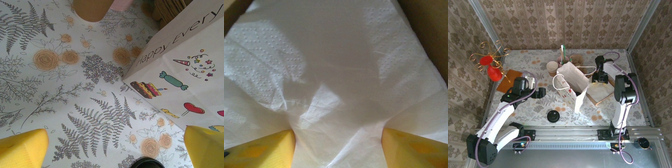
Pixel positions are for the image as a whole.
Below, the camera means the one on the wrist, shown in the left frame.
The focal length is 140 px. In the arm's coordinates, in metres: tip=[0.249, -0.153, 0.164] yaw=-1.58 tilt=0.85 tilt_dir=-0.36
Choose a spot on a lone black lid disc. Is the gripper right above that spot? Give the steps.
Lone black lid disc: pixel (147, 162)
Spot straight below the gripper: (82, 132)
Offset right in the picture ≈ 0.119 m
Offset up in the picture ≈ -0.054 m
Picture right, in the arm's axes = (cos(yaw), sin(yaw)) = (cos(-1.58), sin(-1.58)) = (-0.009, -1.000)
Picture up, in the arm's axes = (-sin(yaw), cos(yaw)) = (1.000, -0.009)
Move = offset right × picture right + offset up × picture up = 0.119 × (-0.009, -1.000) + (-0.054) × (1.000, -0.009) = (-0.055, -0.119) m
New position = tip + move = (0.249, -0.153) + (-0.055, -0.119) = (0.194, -0.272) m
Distance to move = √((-0.055)² + (-0.119)²) = 0.131 m
Lined up (within 0.02 m)? 0.131 ≥ 0.02, so no
